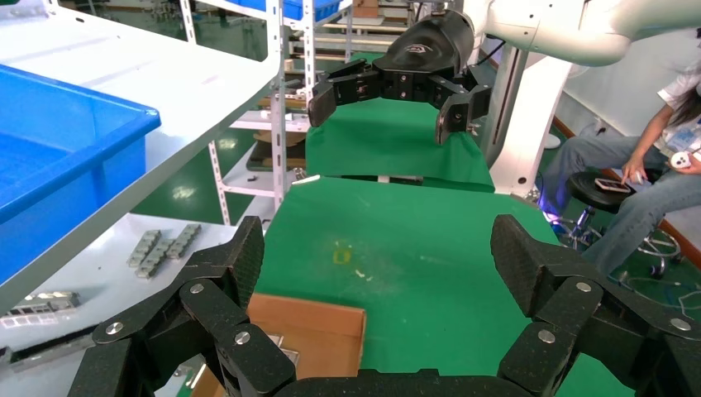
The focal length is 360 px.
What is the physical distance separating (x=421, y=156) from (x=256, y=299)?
1.042 meters

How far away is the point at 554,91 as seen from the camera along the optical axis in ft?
5.533

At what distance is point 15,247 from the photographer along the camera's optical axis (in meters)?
0.240

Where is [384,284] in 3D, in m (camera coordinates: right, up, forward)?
(0.057, -0.139, 0.619)

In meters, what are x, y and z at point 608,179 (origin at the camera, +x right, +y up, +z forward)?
(1.296, 0.121, 1.795)

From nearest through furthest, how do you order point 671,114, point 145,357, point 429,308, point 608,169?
1. point 145,357
2. point 429,308
3. point 671,114
4. point 608,169

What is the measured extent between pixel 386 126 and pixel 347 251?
0.804 meters

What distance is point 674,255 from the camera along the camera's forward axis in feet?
6.584

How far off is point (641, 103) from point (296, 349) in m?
3.045

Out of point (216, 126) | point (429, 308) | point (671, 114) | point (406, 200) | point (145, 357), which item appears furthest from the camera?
point (671, 114)

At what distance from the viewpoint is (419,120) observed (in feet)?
4.531

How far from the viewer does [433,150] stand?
140.4cm

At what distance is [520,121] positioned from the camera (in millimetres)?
1785

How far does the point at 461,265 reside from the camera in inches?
26.29

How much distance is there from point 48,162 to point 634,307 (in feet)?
1.559

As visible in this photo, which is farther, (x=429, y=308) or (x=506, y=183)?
(x=506, y=183)

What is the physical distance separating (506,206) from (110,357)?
2.858 feet

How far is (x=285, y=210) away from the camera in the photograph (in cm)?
79.1

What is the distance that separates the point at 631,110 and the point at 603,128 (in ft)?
0.864

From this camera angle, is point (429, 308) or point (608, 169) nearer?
point (429, 308)

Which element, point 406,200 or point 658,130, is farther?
point 658,130

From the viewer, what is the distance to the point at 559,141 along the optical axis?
312.9 centimetres

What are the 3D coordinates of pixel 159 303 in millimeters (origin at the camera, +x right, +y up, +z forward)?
(-54, -28, 101)
